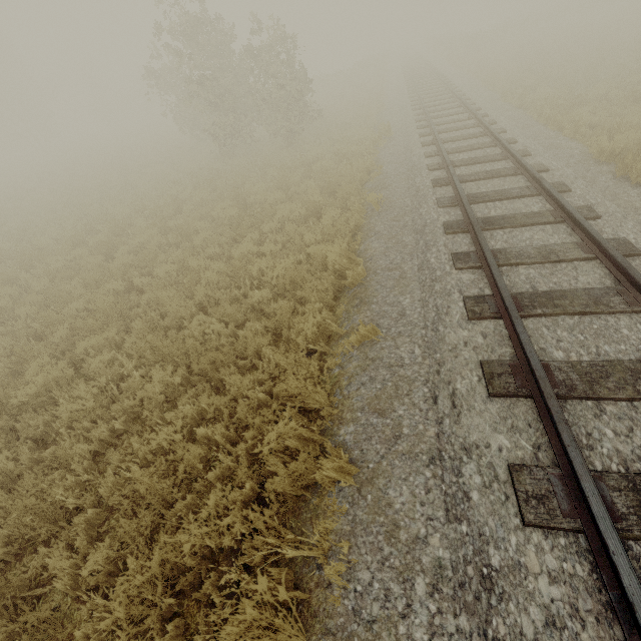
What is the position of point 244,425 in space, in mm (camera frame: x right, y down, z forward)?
(-1071, 1482, 4539)

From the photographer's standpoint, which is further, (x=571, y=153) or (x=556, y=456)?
(x=571, y=153)

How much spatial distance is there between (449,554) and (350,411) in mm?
1693

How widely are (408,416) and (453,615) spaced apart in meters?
1.68

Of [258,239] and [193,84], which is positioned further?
[193,84]

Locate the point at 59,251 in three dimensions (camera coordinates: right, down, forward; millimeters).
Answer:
(-8579, -2256, 10539)

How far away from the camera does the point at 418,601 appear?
247 centimetres

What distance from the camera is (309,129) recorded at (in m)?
17.9

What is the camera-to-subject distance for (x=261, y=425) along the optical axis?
414 cm

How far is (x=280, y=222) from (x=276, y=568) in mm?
8321

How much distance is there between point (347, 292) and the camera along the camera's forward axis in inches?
241

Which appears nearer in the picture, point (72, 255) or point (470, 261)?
point (470, 261)

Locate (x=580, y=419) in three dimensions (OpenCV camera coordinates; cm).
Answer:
(251, 95, 309)

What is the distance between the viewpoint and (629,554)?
2314 millimetres

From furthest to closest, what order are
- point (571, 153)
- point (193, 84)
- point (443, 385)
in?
point (193, 84), point (571, 153), point (443, 385)

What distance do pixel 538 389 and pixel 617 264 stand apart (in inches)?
101

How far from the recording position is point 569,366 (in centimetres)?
347

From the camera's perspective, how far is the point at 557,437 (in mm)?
2926

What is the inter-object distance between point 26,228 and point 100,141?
105 ft

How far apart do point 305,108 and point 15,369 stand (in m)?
16.1

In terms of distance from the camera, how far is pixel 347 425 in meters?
3.82

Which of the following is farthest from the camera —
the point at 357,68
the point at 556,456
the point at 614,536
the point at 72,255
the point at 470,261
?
the point at 357,68
